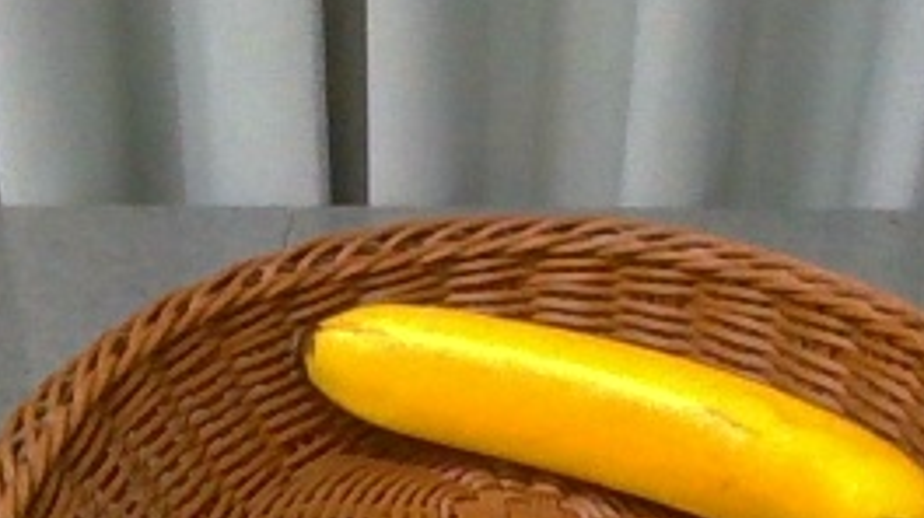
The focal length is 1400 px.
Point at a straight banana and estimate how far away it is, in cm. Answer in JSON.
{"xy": [670, 428], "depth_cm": 37.0}
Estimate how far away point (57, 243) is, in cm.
60.9
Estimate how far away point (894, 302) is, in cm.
38.4
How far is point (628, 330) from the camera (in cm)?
42.9
